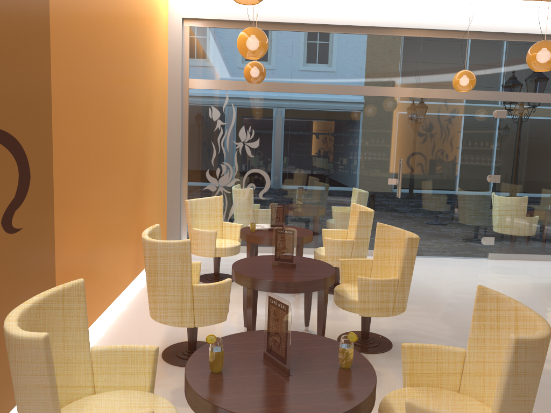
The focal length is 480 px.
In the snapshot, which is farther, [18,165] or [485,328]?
[18,165]

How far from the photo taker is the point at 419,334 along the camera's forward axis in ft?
14.5

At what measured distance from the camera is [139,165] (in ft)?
18.3

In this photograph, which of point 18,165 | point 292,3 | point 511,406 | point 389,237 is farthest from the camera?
point 292,3

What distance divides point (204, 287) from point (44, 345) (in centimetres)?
183

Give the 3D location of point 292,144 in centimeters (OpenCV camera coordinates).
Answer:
(26, -96, 735)

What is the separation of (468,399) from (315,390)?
3.00ft

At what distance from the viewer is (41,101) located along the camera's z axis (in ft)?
9.98

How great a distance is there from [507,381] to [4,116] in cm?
274

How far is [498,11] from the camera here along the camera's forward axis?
7106 millimetres

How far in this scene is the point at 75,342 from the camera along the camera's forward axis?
2259mm

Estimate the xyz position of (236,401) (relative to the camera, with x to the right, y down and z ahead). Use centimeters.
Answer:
(-15, 77, 189)

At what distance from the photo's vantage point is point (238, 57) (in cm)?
716

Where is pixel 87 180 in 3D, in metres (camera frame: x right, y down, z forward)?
(-1.54, -0.21, 3.90)

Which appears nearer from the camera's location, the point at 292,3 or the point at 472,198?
the point at 292,3

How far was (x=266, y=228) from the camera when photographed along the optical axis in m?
5.78

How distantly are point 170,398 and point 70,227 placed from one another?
1.46 m

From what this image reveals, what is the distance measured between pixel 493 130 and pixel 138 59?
5.36 m

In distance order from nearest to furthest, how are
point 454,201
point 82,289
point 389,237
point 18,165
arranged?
point 82,289 → point 18,165 → point 389,237 → point 454,201

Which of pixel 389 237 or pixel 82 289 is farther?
pixel 389 237

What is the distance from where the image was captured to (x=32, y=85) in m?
2.91

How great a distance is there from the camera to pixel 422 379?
2510 mm

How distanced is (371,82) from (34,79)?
5.35m
